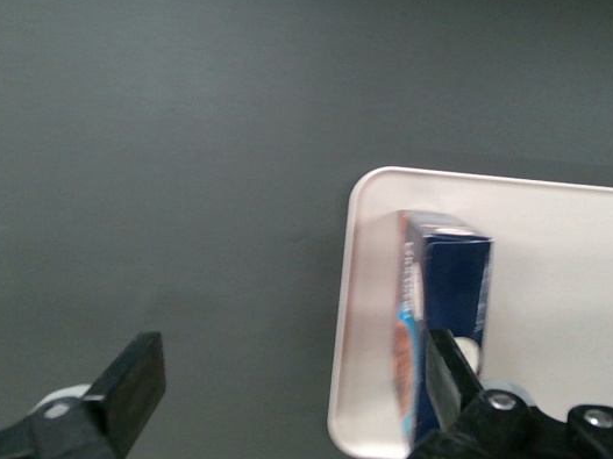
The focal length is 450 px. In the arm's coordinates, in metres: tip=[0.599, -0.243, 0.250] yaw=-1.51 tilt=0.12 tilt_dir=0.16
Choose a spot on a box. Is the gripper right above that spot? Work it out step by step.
Box: at (443, 273)
Going straight down, the gripper lands at: (312, 231)
Gap right in the image ≈ 0.086 m
Gap up in the image ≈ -0.008 m
Image right, in the arm's axes = (cos(yaw), sin(yaw)) = (cos(-1.51), sin(-1.51)) = (0.061, -0.998)
Image up, in the arm's axes = (-sin(yaw), cos(yaw)) = (0.998, 0.061)
Move = gap right × image right + gap up × image up = 0.086 × (0.061, -0.998) + (-0.008) × (0.998, 0.061) = (-0.003, -0.086) m
Target = tip + move = (0.599, -0.243) + (-0.003, -0.086) = (0.596, -0.329) m
Length of the move = √((-0.003)² + (-0.086)²) = 0.086 m
Lined up (within 0.02 m)? 0.086 ≥ 0.02, so no
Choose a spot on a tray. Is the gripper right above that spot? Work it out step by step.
Tray: at (591, 316)
Going straight down, the gripper lands at: (312, 231)
Gap right in the image ≈ 0.252 m
Gap up in the image ≈ -0.080 m
Image right, in the arm's axes = (cos(yaw), sin(yaw)) = (cos(-1.51), sin(-1.51)) = (0.061, -0.998)
Image up, in the arm's axes = (-sin(yaw), cos(yaw)) = (0.998, 0.061)
Move = gap right × image right + gap up × image up = 0.252 × (0.061, -0.998) + (-0.080) × (0.998, 0.061) = (-0.064, -0.256) m
Target = tip + move = (0.599, -0.243) + (-0.064, -0.256) = (0.535, -0.499) m
Length of the move = √((-0.064)² + (-0.256)²) = 0.264 m
Lined up (within 0.02 m)? 0.264 ≥ 0.02, so no
